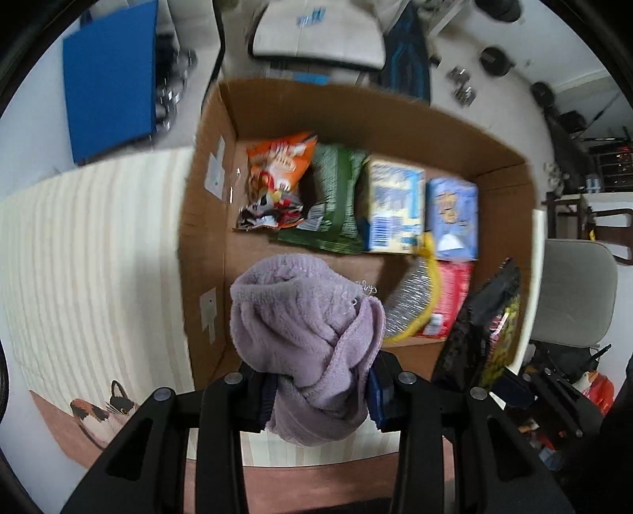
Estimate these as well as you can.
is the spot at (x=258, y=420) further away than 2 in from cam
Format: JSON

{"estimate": true}

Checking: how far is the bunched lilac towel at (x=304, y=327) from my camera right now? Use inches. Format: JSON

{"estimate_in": 3.2}

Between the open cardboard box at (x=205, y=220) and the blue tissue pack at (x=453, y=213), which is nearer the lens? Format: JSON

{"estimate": "open cardboard box"}

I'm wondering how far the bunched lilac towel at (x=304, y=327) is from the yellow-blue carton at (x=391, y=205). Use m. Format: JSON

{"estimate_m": 0.173}

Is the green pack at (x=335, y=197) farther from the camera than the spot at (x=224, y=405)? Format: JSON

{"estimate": true}

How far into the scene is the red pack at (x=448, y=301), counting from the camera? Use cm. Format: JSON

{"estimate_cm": 24.5}

